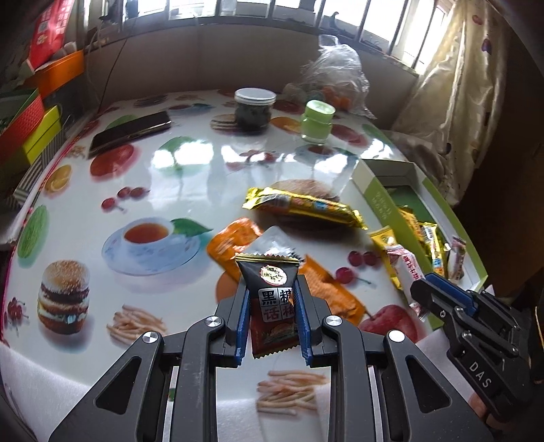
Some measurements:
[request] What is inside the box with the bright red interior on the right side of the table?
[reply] The inside of that box is green, not red, and it holds several small packets.
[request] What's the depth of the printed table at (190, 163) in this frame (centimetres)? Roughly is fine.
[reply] 26
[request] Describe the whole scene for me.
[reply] A robot gripper holds a dark packet above a table covered with printed pictures of food and drinks. Two lidded jars, a yellow and black packet and a clear plastic bag are on the table, and a white box with a green inside holds more packets on the right. A second black gripper is at the box, and there are windows and a pale curtain in the background.
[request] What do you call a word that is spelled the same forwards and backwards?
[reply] A word that reads the same in both directions is called a palindrome.
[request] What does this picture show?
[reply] It shows two black robot grippers handling small snack-like packets at a table with a food-patterned surface.
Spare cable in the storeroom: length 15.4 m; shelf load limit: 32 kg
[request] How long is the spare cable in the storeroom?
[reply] 15.4 m
